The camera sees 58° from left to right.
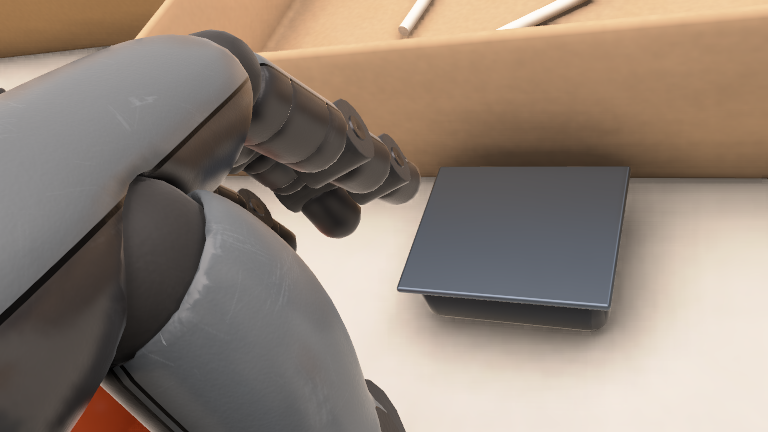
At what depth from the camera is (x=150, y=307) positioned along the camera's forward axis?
8.2 cm

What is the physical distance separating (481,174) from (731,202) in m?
0.135

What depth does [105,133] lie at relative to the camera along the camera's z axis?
0.085 metres

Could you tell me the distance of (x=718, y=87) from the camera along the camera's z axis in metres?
0.336

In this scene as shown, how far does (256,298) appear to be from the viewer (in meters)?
0.088

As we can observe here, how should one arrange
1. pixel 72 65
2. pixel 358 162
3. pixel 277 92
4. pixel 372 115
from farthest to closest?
pixel 372 115
pixel 358 162
pixel 277 92
pixel 72 65

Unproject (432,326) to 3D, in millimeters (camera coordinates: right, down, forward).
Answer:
(27, 62, 387)

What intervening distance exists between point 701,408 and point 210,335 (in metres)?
0.288

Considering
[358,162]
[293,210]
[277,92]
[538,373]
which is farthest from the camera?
[538,373]

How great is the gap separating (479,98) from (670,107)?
10.0 cm

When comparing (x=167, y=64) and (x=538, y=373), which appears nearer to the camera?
(x=167, y=64)

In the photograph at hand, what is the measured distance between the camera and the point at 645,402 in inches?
12.59

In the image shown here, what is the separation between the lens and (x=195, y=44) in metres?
0.119

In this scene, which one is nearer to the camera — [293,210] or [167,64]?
[167,64]

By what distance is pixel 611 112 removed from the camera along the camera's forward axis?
36.9 cm

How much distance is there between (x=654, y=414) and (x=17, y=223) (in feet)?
1.010

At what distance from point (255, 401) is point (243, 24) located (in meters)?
0.556

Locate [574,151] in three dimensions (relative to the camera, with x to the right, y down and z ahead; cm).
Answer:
(11.0, -3.7, 40.0)

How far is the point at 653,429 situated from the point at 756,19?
0.615ft

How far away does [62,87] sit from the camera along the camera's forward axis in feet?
0.295

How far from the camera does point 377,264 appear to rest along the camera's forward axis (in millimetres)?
430

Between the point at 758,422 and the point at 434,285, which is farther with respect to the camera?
the point at 434,285

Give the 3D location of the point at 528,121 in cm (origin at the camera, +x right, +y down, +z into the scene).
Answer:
(8.2, -5.4, 39.3)
